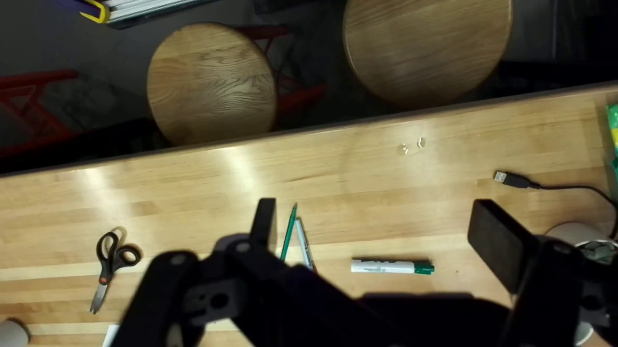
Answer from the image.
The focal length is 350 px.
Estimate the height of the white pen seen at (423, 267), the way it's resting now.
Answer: ~0.7 inches.
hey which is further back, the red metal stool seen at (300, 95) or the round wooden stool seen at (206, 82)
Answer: The red metal stool.
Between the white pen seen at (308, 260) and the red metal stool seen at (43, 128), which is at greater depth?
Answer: The red metal stool.
